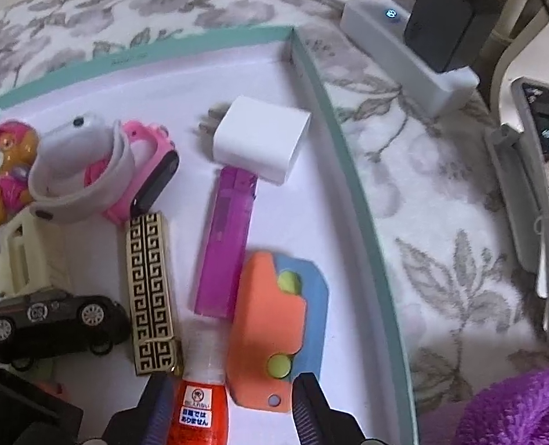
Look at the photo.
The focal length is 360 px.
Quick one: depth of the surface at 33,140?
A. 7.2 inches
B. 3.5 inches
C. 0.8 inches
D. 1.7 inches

A. 7.2 inches

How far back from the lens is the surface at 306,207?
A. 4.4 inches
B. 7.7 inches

B. 7.7 inches

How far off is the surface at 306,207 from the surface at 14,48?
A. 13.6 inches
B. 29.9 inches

A. 13.6 inches

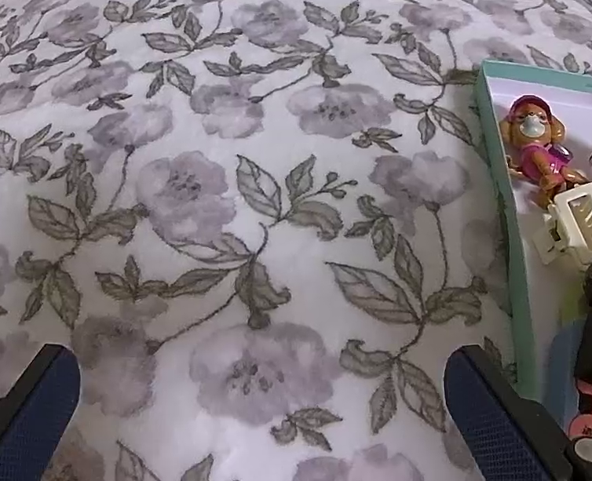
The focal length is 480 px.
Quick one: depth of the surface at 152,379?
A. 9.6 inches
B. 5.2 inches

A. 9.6 inches

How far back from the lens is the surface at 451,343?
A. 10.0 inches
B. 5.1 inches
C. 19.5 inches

A. 10.0 inches

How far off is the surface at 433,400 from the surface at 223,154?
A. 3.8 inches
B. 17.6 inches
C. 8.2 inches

C. 8.2 inches

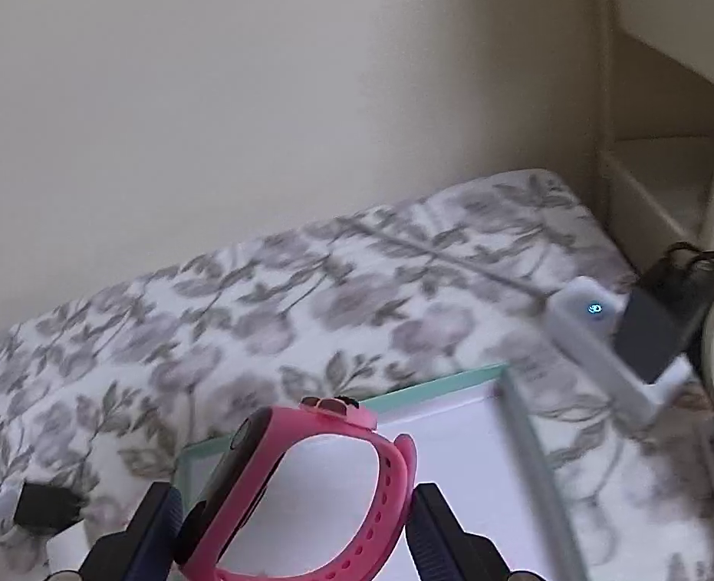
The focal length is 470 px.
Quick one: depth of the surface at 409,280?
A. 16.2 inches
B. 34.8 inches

A. 16.2 inches

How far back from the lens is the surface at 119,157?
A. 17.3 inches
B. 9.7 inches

A. 17.3 inches

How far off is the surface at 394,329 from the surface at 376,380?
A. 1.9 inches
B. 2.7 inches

A. 1.9 inches

